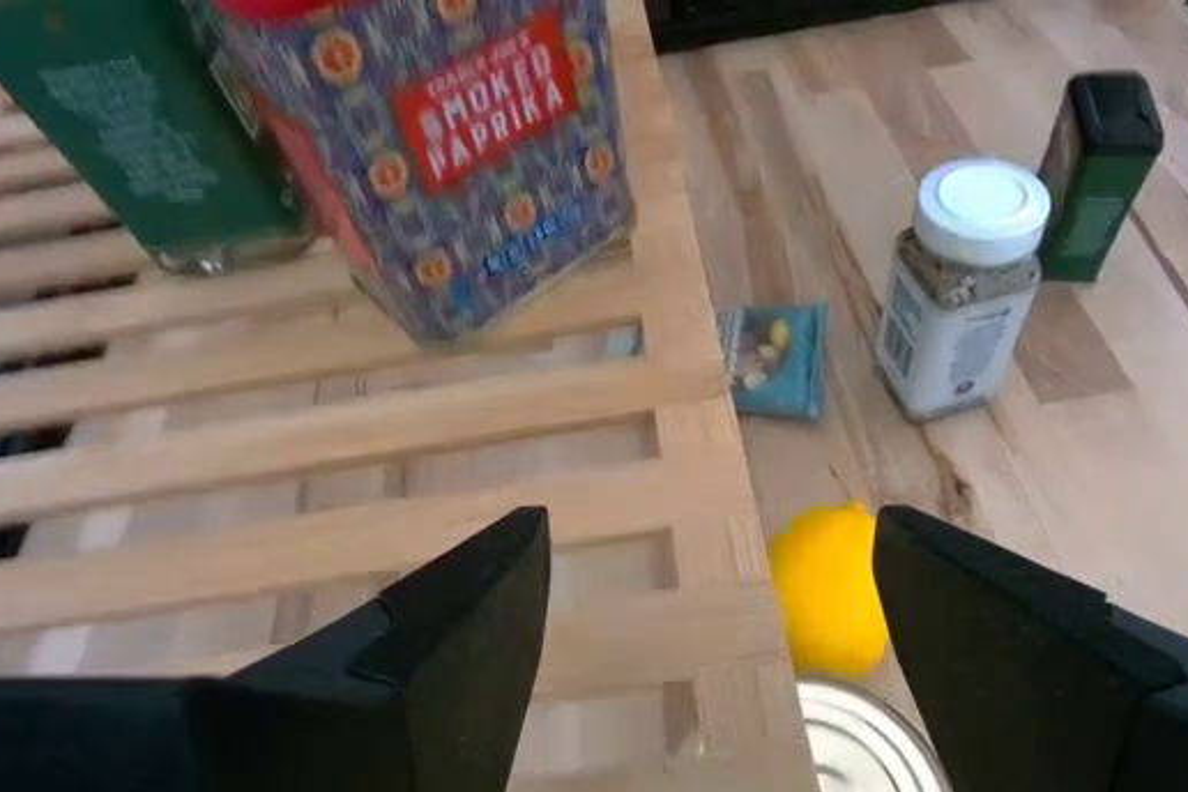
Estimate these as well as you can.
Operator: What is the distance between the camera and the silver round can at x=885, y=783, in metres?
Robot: Its depth is about 0.22 m.
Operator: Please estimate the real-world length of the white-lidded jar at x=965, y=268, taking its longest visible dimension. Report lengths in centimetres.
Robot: It measures roughly 11 cm.
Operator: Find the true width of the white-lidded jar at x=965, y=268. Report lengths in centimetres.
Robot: The white-lidded jar at x=965, y=268: about 5 cm.
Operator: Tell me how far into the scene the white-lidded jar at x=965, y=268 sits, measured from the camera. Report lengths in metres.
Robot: Its depth is about 0.27 m.
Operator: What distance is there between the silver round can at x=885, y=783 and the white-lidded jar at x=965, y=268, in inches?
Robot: Straight line: 7 in.
